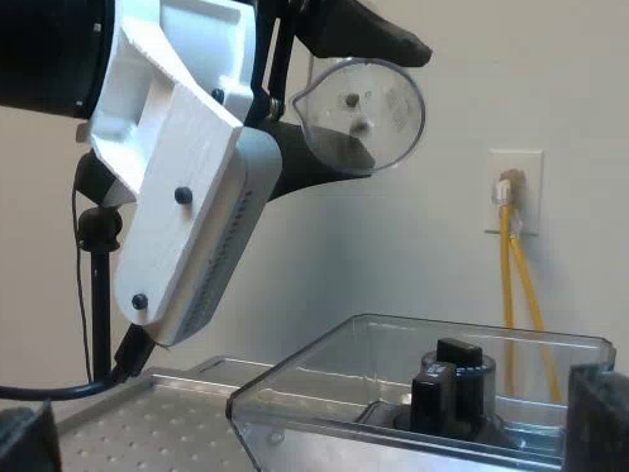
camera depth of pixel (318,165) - 353 mm
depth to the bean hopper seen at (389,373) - 421 mm
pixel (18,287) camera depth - 1593 mm
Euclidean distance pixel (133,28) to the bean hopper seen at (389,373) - 237 mm
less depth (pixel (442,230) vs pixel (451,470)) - pixel (451,470)
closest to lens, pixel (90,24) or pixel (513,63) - pixel (90,24)
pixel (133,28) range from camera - 264 mm
